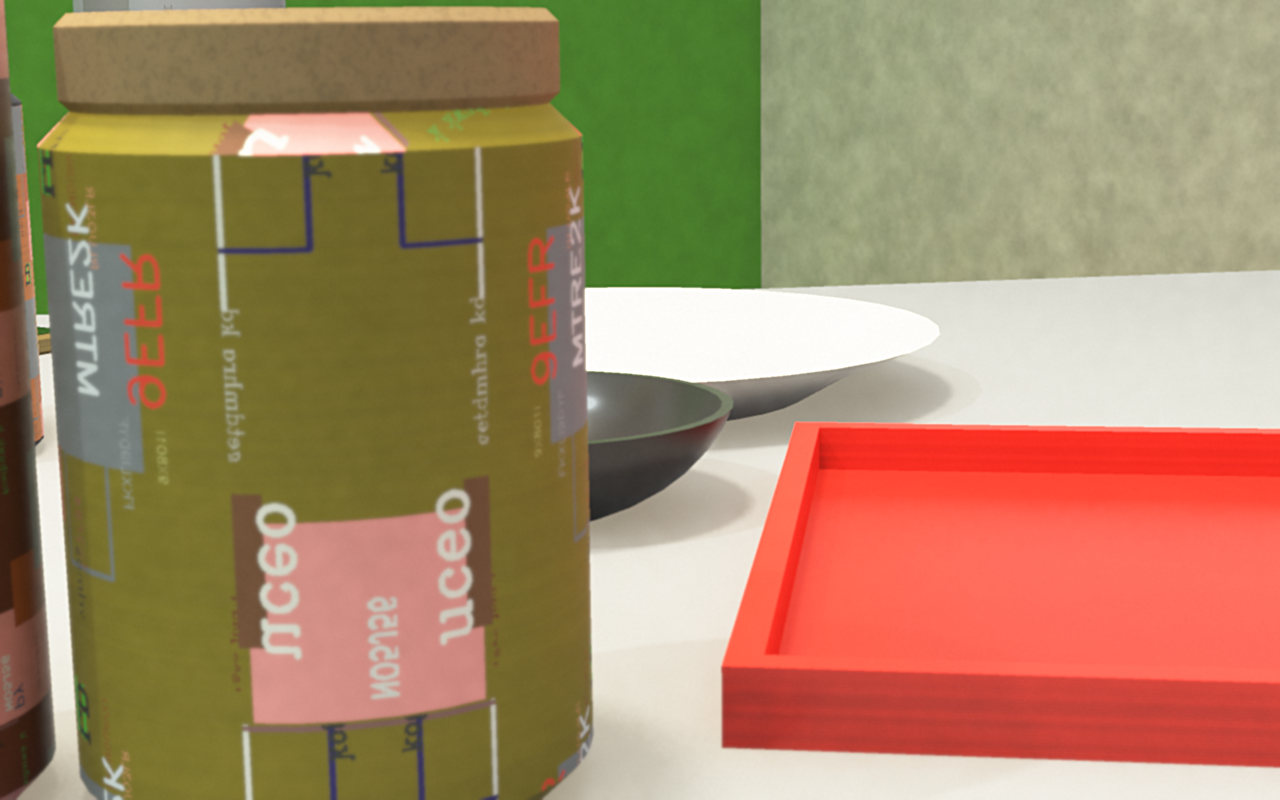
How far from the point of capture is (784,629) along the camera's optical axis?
1.332 ft

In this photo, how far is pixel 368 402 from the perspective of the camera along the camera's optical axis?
0.284 metres

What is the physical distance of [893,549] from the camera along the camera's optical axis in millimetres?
468

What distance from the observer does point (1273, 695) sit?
33.3 centimetres

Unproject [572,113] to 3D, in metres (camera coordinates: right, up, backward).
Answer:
(-0.125, 0.533, -3.686)

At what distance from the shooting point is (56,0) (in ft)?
10.292

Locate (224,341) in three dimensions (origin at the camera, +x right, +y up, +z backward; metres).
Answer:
(-0.059, 0.008, -0.281)

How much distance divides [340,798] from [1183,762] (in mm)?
143

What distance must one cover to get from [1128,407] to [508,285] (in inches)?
15.95

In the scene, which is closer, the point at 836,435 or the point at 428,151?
the point at 428,151

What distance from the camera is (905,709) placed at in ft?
1.121

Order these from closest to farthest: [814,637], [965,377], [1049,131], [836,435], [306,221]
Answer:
[306,221] → [814,637] → [836,435] → [965,377] → [1049,131]

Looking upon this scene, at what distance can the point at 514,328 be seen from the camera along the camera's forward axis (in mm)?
296

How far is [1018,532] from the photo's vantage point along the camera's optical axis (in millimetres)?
482

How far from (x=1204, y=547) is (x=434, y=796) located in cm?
23.5

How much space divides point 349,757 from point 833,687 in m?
0.091

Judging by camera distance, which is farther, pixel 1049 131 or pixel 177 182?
pixel 1049 131
